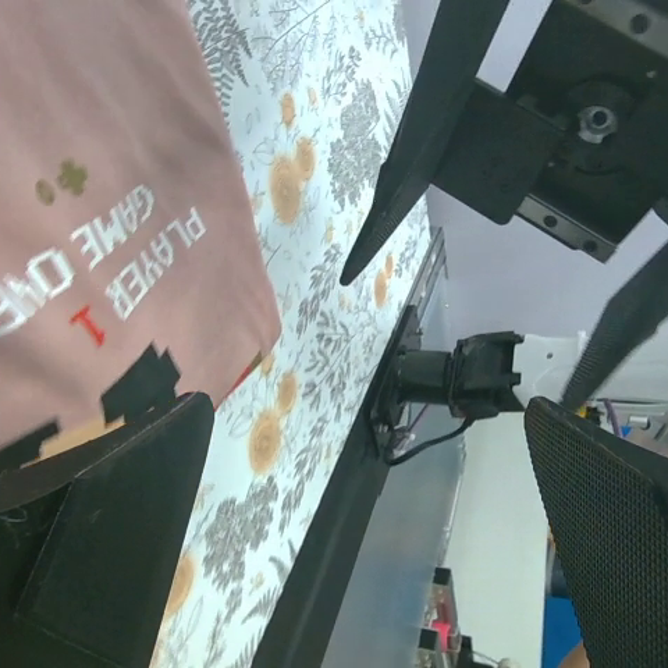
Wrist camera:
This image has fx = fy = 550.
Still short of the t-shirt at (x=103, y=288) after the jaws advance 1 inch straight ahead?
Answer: yes
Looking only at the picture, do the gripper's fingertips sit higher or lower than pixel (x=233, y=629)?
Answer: higher
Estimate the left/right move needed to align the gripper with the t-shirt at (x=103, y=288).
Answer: left: 3.7 inches
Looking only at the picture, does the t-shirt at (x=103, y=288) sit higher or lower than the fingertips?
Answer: higher
